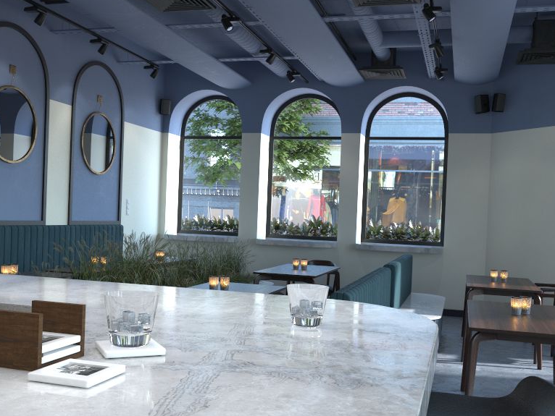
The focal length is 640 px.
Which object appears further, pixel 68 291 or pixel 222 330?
pixel 68 291

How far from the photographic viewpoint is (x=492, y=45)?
7.34m

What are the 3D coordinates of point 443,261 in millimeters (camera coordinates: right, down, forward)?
(2433, 789, 9441)

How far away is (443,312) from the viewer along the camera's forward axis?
370 inches

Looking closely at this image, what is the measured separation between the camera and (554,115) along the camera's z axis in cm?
838

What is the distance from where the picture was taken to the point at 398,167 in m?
10.1

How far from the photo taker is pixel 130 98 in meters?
9.69

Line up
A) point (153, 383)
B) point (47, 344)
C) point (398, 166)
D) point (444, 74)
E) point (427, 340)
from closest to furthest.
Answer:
point (153, 383) → point (47, 344) → point (427, 340) → point (444, 74) → point (398, 166)

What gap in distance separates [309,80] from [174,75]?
231 centimetres

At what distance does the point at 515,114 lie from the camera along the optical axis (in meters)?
8.94

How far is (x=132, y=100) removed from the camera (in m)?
9.76

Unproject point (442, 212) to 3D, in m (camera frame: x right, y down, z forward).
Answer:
(2.54, 0.07, 9.92)

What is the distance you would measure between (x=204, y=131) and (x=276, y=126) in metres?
1.28

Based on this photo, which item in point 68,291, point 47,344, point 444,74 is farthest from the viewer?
point 444,74

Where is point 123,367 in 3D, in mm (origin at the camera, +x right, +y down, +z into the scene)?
(-266, 277, 1102)

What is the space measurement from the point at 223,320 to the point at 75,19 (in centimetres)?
754

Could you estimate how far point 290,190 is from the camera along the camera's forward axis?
10627mm

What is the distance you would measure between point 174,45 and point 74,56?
56.0 inches

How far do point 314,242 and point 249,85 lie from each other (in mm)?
2748

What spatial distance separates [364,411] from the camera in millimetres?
944

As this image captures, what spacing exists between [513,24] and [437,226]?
125 inches

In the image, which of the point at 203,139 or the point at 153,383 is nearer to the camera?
the point at 153,383

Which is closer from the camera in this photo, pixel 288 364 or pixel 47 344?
pixel 47 344
